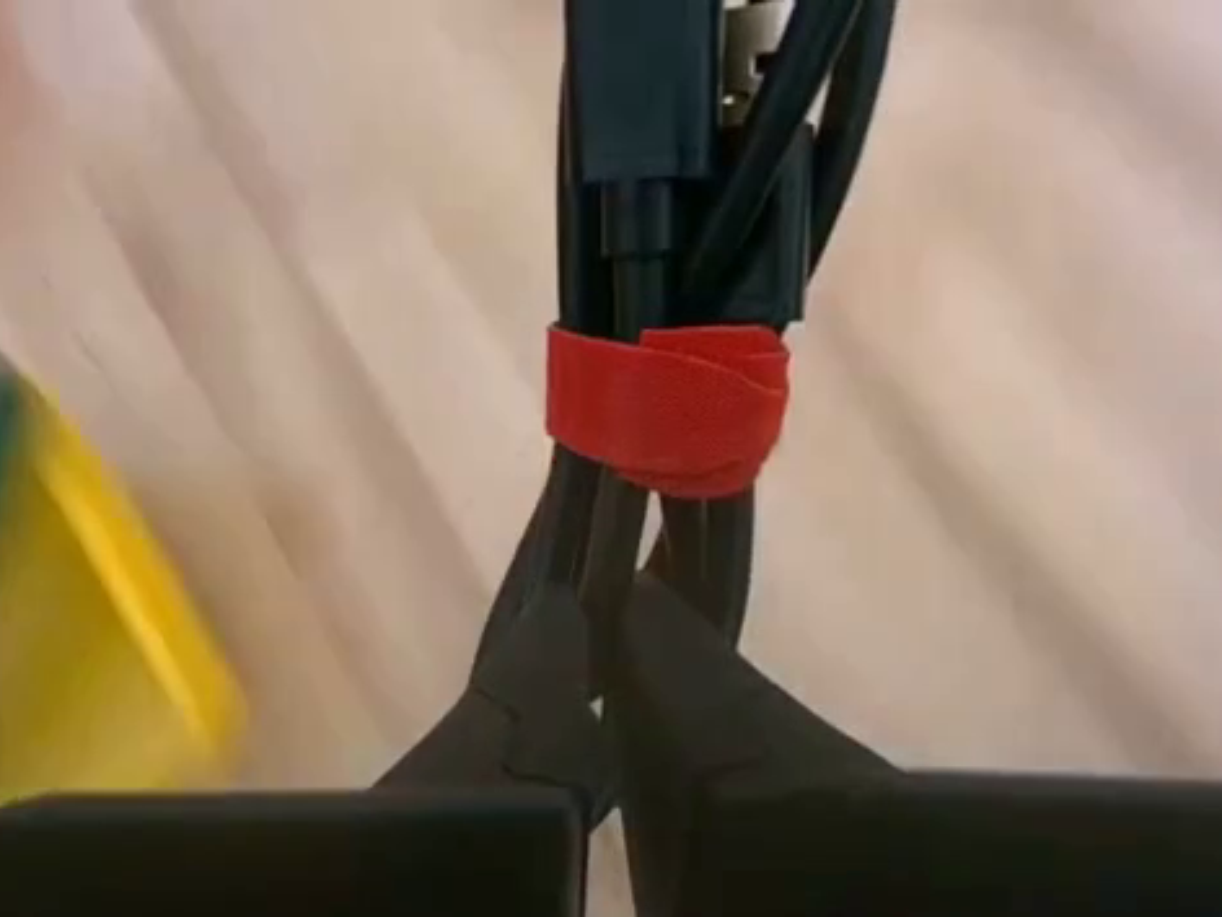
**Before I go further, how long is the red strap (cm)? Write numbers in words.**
three centimetres

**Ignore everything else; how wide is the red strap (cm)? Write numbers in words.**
two centimetres

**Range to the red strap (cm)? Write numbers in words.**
ten centimetres

